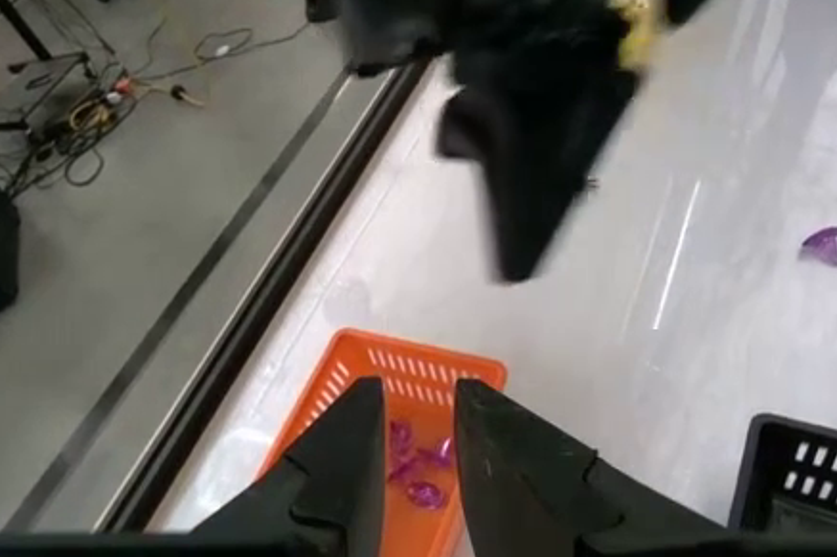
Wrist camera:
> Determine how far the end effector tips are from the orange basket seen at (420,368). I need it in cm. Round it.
27 centimetres.
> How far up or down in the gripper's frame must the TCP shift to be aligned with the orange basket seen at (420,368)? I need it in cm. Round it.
11 centimetres down.
